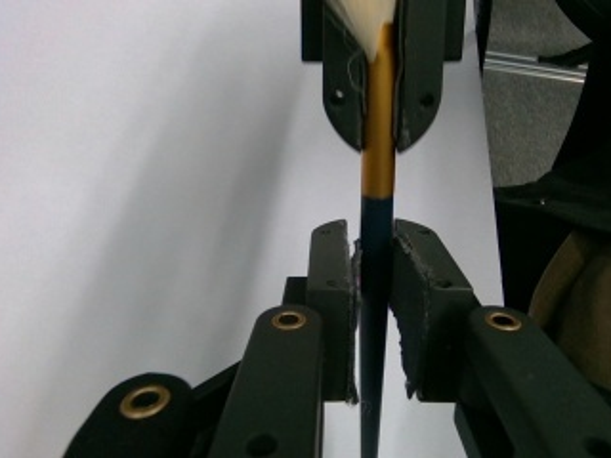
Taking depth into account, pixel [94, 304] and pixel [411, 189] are 0.180 m apart.
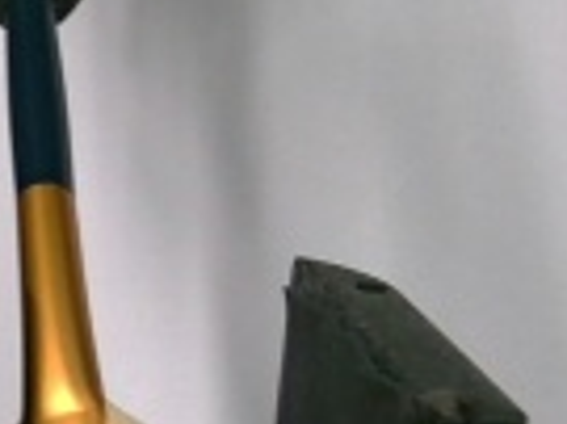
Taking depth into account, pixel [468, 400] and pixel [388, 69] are 0.180 m apart.
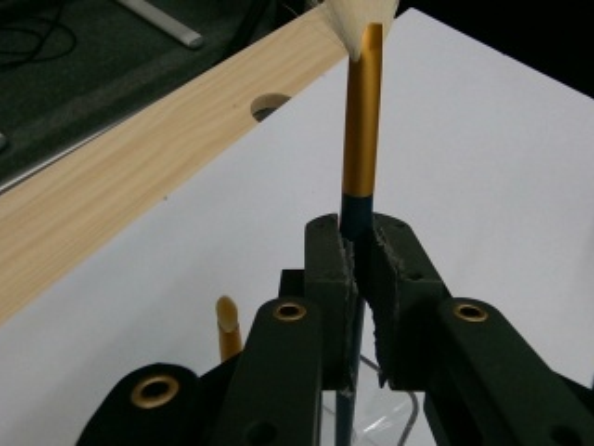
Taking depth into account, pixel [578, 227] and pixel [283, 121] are 0.261 m apart.
